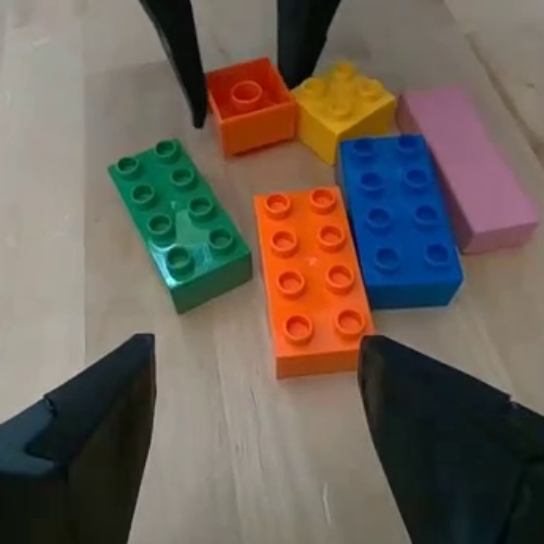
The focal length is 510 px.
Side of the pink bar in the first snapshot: right.
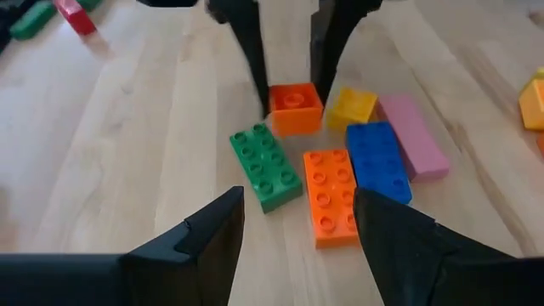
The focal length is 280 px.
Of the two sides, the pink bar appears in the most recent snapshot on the right.
